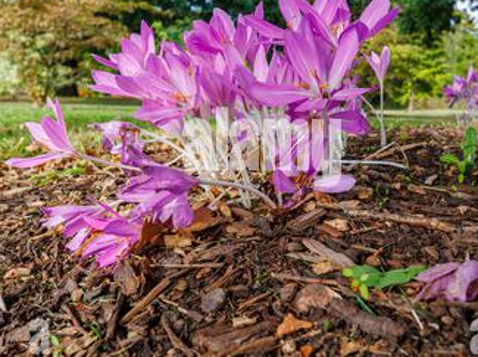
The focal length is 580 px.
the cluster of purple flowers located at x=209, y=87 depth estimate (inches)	17
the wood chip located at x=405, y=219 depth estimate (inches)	20
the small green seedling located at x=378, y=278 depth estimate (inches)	16
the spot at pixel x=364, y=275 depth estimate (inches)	16
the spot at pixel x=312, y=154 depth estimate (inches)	17
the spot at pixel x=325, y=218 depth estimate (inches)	20
